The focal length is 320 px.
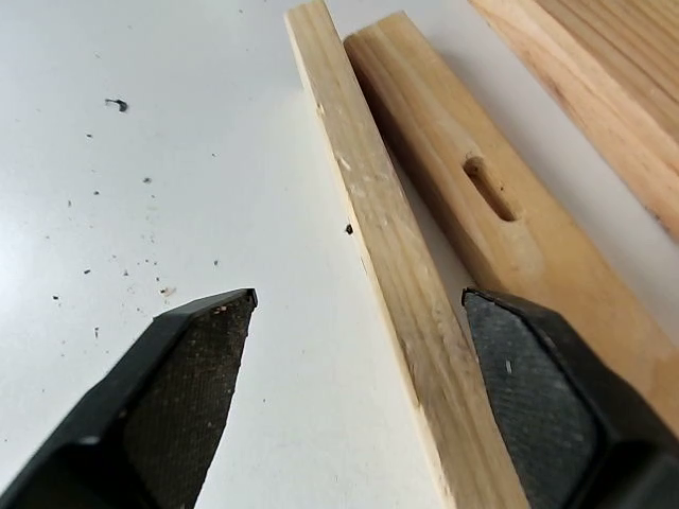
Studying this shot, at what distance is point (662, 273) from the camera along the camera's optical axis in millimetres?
125

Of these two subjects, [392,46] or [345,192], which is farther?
[392,46]

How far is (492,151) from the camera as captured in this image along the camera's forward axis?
0.130 meters

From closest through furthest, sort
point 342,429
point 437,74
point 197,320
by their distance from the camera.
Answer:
point 197,320 → point 342,429 → point 437,74

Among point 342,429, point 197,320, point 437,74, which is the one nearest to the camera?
point 197,320

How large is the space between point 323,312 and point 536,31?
0.559ft

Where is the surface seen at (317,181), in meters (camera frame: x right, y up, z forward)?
(-0.016, 0.044, 0.151)

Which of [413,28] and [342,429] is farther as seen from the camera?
[413,28]

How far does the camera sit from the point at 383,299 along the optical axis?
10.5 centimetres

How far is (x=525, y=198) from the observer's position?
12.2 centimetres

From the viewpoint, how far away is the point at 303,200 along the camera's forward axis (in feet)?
0.485

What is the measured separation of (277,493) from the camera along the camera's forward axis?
0.351 ft

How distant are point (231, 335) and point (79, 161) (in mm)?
154

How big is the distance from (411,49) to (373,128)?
53 millimetres

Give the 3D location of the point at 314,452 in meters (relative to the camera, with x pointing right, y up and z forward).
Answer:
(-0.013, -0.061, 0.111)

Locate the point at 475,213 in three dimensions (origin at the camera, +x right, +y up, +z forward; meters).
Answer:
(0.047, 0.023, 0.121)

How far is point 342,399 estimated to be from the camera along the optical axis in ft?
0.380

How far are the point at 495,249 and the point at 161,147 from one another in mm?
166

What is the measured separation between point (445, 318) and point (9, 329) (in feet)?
0.587

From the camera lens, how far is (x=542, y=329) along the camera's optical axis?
6.5cm

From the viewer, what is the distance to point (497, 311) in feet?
0.259

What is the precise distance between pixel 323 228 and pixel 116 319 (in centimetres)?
9.4
